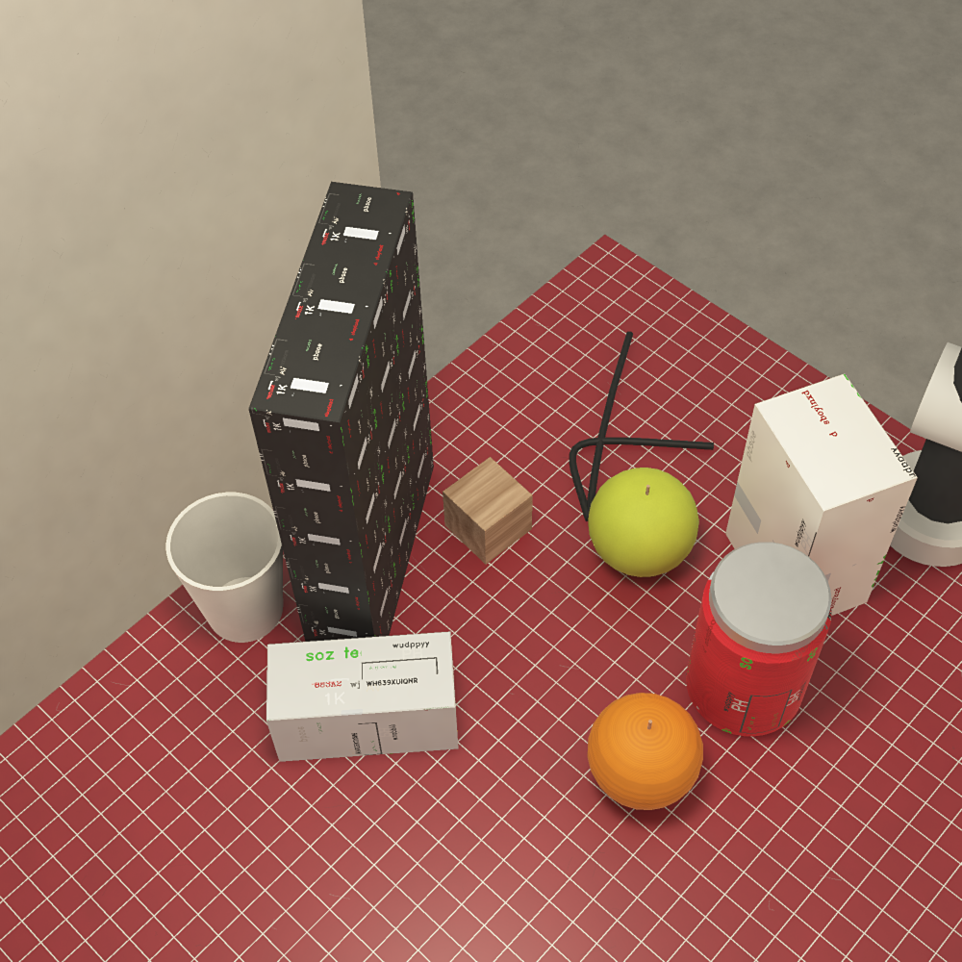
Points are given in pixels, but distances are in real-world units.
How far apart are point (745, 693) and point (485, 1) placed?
2.317 meters

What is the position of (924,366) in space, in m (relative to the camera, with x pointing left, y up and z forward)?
(-0.743, 0.192, 2.421)

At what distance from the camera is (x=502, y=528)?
109.6 centimetres

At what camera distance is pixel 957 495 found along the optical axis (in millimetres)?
1059

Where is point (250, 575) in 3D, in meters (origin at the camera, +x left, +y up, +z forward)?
(0.176, -0.073, 1.108)

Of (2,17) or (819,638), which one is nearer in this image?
(819,638)

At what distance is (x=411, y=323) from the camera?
0.982 m

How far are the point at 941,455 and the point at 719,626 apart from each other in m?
0.226

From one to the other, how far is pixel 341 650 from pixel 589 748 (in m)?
0.183

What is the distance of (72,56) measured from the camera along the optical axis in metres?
1.152

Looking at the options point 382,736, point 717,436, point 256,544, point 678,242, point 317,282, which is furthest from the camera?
point 678,242

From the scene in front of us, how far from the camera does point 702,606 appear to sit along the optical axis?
0.959 metres

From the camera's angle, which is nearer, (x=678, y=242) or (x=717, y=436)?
(x=717, y=436)

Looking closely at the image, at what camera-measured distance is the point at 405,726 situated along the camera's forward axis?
99.4 centimetres

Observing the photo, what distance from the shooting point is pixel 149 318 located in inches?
55.42

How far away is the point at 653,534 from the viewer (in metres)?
1.051

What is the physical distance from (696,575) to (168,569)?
2.593ft

